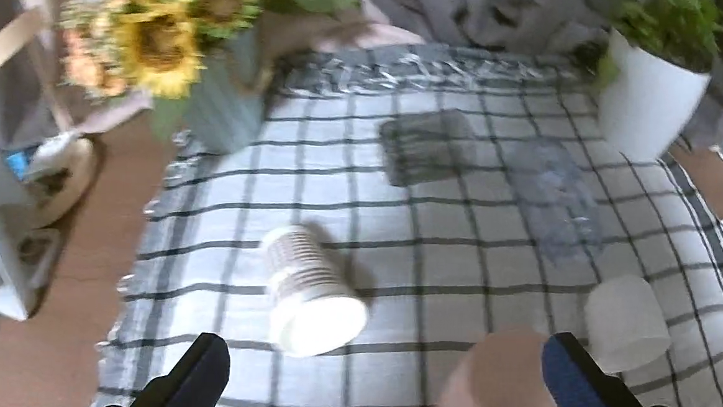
How long is the white ribbed paper cup located at <309, 294> in millimeters? Roughly is fine.
106 mm
How far off is the peach-pink cup located at <492, 393> from the white ribbed paper cup located at <309, 294> in millimeters? Roughly is fine.
139 mm
Please report the distance between the lens and the white ribbed paper cup located at <309, 294>. Report lengths in millimeters. Roughly is fine.
256 mm
